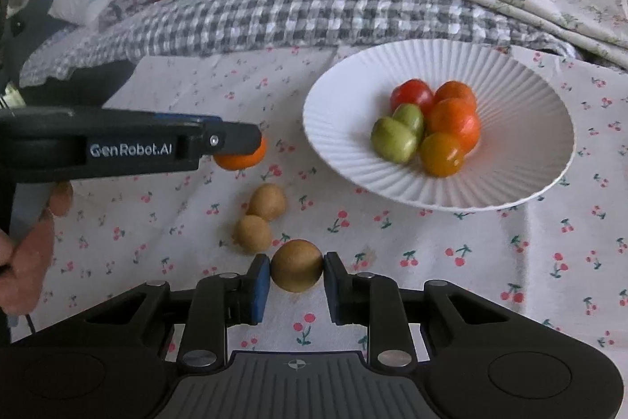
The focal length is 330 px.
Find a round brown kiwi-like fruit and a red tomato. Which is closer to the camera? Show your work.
Round brown kiwi-like fruit: at (296, 266), depth ≈ 13.0 cm
Red tomato: at (414, 90), depth ≈ 24.3 cm
Compare the depths: 13.0 < 24.3
Closer to the camera: round brown kiwi-like fruit
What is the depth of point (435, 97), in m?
0.248
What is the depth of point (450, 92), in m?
0.236
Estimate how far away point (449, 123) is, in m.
0.210
